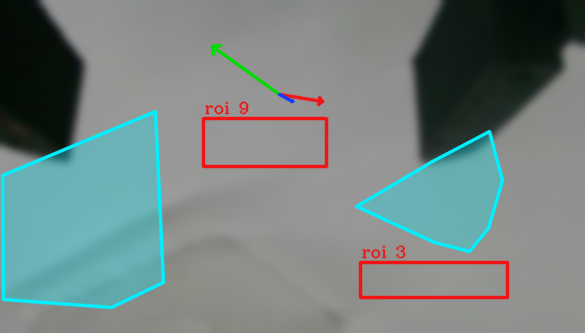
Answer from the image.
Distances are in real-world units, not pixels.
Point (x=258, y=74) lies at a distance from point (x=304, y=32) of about three centimetres.
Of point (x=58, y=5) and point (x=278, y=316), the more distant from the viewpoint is point (x=278, y=316).
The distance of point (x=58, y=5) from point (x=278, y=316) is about eighteen centimetres.
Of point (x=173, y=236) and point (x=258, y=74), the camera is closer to point (x=258, y=74).
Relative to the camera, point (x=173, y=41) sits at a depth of nineteen centimetres.
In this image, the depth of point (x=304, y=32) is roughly eighteen centimetres.
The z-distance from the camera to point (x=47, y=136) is nine centimetres.
